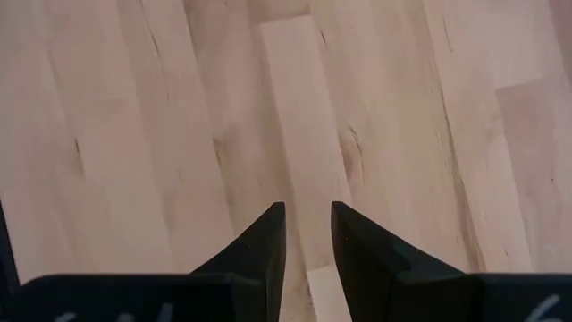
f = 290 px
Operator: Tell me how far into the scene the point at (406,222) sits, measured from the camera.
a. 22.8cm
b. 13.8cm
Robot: a. 22.8cm
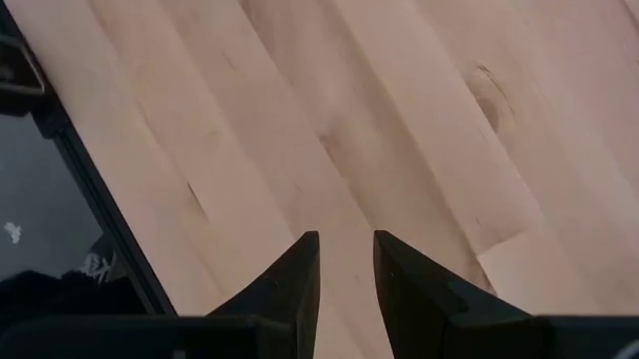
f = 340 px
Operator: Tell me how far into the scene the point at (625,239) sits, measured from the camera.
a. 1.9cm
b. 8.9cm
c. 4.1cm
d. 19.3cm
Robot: d. 19.3cm
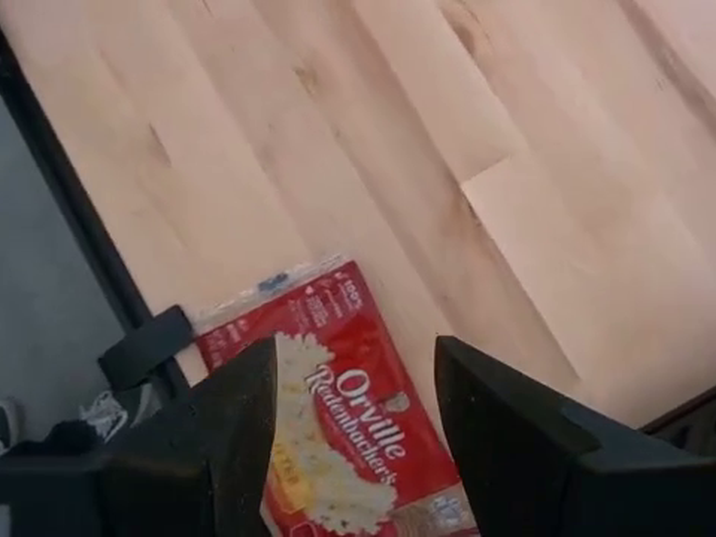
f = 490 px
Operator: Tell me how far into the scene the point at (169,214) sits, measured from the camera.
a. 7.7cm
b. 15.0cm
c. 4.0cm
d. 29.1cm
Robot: d. 29.1cm
